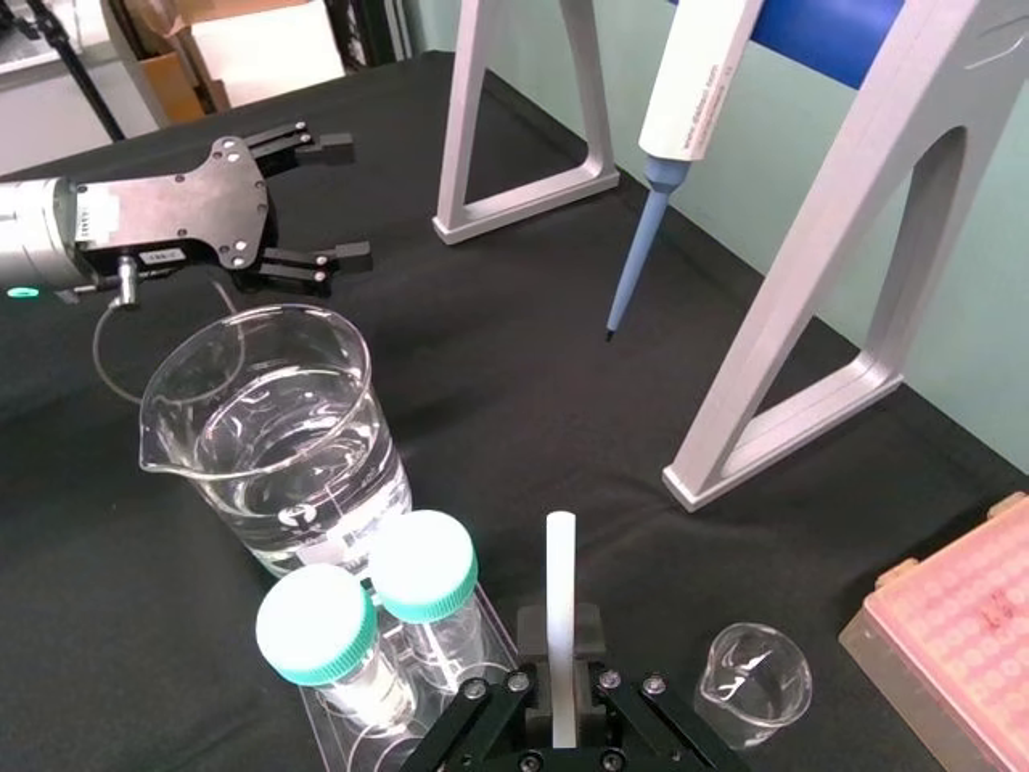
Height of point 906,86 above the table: 211 millimeters
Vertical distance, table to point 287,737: 0 millimeters
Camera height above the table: 309 millimeters
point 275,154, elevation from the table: 121 millimeters
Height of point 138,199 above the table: 126 millimeters
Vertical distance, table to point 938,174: 162 millimeters
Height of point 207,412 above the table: 94 millimeters
